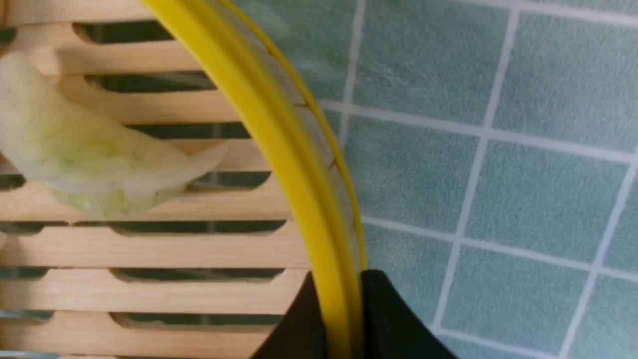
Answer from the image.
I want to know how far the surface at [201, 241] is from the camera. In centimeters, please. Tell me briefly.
The surface at [201, 241] is at a depth of 13.2 cm.
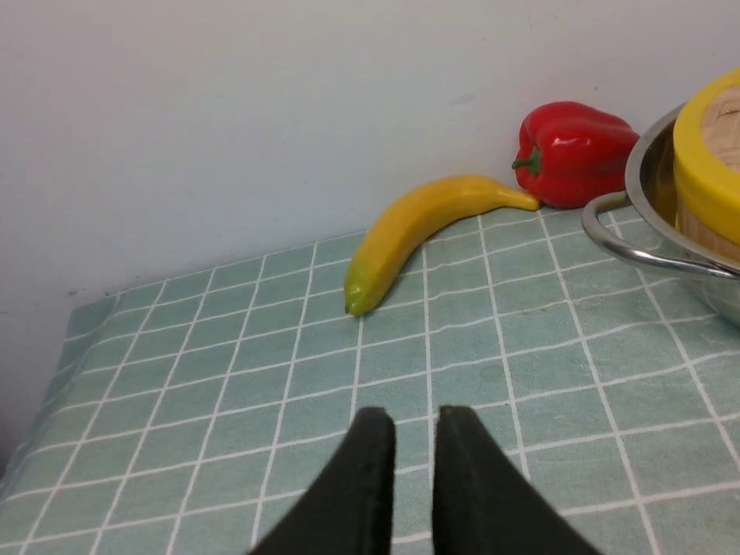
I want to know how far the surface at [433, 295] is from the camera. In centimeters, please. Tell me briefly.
The surface at [433, 295] is at a depth of 48.0 cm.
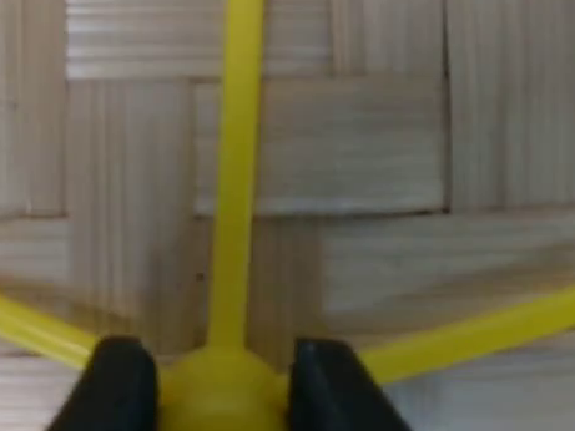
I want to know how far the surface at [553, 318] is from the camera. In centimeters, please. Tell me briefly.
The surface at [553, 318] is at a depth of 12.9 cm.
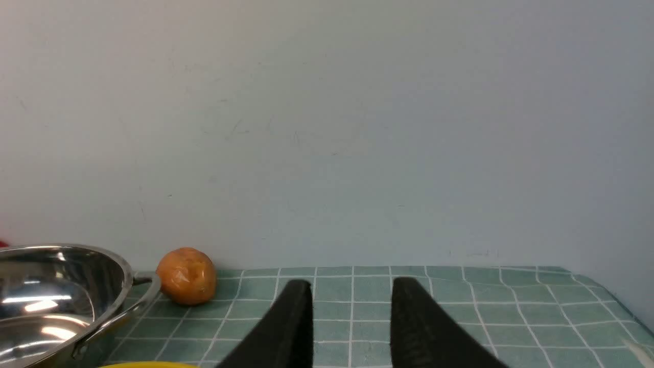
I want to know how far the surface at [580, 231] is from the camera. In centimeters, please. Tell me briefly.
The surface at [580, 231] is at a depth of 58.0 cm.
